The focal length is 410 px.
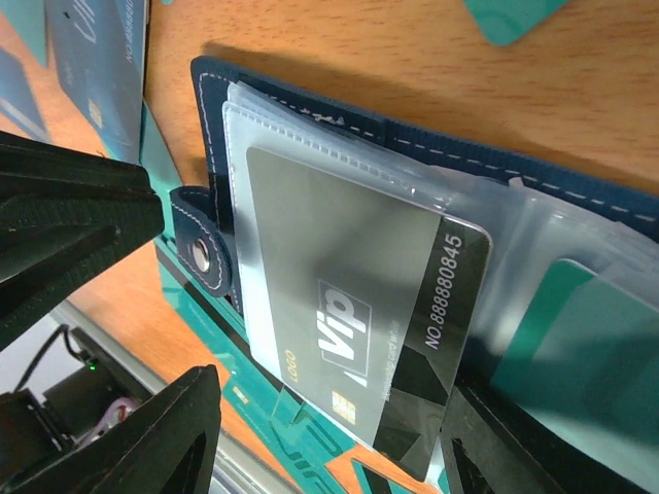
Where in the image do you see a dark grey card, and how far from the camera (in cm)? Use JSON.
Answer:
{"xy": [350, 298], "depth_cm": 9.0}

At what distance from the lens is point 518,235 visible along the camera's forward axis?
0.064m

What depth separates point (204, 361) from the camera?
230mm

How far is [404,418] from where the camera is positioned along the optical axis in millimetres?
101

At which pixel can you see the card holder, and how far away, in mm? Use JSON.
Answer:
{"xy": [301, 109], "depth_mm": 83}

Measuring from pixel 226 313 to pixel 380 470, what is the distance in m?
0.085

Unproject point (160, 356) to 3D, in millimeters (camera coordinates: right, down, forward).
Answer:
(-123, 83, 298)

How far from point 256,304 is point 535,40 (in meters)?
0.094

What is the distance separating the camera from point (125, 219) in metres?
0.122

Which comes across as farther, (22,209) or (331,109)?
(22,209)

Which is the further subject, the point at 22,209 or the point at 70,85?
the point at 70,85

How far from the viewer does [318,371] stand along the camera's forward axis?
11.6 cm

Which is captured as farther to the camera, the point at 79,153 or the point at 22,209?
the point at 79,153

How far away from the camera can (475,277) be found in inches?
2.65

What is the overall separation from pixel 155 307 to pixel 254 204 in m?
0.173

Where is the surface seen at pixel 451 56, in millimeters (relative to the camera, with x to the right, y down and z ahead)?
(19, -29, 62)

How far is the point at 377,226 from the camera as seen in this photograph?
75 millimetres

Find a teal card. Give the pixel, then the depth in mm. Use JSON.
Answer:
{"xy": [587, 340], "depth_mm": 64}

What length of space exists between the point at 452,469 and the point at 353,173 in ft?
0.226

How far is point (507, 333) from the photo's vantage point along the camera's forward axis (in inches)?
2.92
